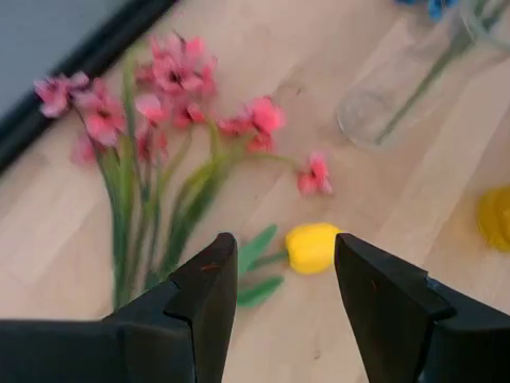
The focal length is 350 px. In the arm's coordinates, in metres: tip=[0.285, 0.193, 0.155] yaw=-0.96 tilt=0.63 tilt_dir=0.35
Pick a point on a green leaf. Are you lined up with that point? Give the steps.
Green leaf: pixel (252, 296)
Spot straight below the gripper: (232, 273)
Gap right in the picture ≈ 0.015 m
Gap up in the picture ≈ -0.017 m
Picture right, in the arm's axes = (cos(yaw), sin(yaw)) = (cos(-0.96), sin(-0.96)) = (0.574, -0.819)
Picture up, in the arm's axes = (-sin(yaw), cos(yaw)) = (0.819, 0.574)
Move = gap right × picture right + gap up × picture up = 0.015 × (0.574, -0.819) + (-0.017) × (0.819, 0.574) = (-0.005, -0.022) m
New position = tip + move = (0.285, 0.193) + (-0.005, -0.022) = (0.280, 0.171) m
Distance to move = √((-0.005)² + (-0.022)²) = 0.023 m
Lined up (within 0.02 m)? 0.023 ≥ 0.02, so no
